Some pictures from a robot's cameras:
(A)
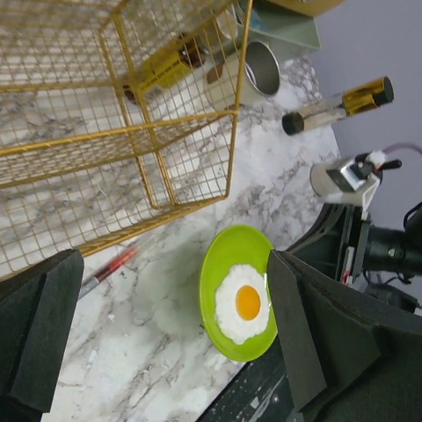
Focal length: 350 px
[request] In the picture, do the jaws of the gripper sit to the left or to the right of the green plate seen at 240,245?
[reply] left
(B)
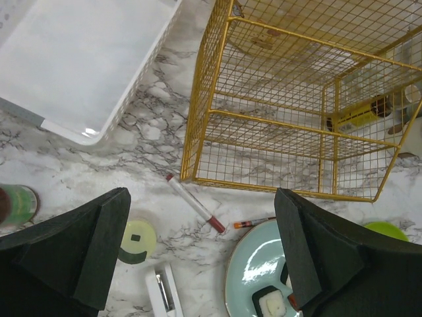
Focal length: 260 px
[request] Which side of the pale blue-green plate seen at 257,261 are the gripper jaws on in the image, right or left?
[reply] left
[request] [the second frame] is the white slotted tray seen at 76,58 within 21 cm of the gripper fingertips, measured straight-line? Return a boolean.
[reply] false
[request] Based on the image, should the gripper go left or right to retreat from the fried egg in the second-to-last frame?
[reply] left
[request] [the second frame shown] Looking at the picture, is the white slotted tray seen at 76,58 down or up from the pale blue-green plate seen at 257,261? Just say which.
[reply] up
